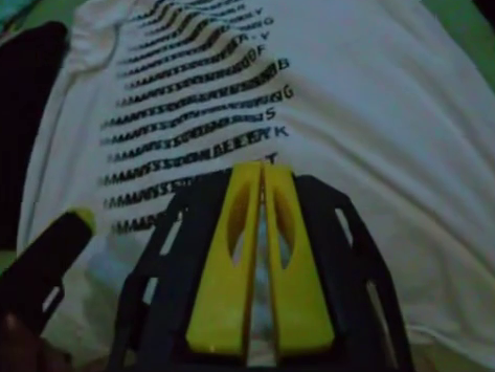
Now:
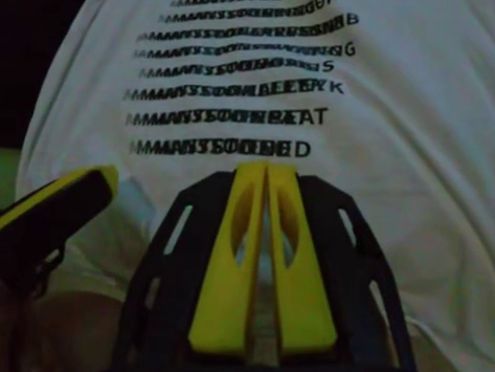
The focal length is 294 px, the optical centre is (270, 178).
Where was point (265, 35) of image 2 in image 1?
[211, 98]
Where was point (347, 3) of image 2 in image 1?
[276, 51]
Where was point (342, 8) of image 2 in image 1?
[273, 56]
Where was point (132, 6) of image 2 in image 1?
[90, 97]
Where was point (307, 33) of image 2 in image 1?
[248, 86]
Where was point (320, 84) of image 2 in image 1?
[266, 132]
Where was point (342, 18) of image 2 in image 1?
[275, 65]
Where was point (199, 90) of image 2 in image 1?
[161, 164]
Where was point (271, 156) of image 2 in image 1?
hidden
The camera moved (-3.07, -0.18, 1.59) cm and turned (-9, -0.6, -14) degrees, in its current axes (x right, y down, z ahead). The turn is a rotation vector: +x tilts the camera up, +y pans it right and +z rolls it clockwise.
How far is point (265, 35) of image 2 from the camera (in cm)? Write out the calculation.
In image 1: (211, 98)
Lens distortion: too large to triangulate
Depth ≈ 30.2 cm
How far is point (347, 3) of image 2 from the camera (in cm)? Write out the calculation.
In image 1: (276, 51)
Lens distortion: too large to triangulate
Depth ≈ 29.0 cm
